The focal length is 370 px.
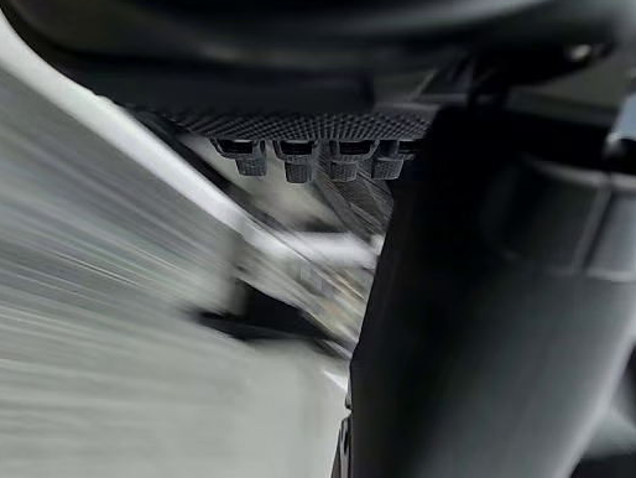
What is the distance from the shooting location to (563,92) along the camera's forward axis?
0.045 m

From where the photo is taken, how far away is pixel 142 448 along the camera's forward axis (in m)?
0.827

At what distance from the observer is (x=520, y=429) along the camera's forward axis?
0.048 metres

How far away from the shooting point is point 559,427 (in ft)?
0.157

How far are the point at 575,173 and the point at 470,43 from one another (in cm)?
2.0

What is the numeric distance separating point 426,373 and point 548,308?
1.8 centimetres

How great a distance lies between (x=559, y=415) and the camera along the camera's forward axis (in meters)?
0.048

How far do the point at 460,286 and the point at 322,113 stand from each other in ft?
0.109

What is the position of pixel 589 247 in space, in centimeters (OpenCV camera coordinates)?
(3.2, 0.1, 4.4)

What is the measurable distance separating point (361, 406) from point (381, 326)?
0.047 ft

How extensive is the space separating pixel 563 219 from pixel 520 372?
0.064ft

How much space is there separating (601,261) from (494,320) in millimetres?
14

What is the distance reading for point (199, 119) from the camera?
74 mm

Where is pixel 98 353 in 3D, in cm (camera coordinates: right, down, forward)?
(-44.3, 23.1, 73.7)

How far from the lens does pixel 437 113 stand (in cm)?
5.3

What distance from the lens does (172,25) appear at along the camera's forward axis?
4.7 cm

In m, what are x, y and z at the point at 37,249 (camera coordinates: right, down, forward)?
(-0.493, 0.018, 0.640)

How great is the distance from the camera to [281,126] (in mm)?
71
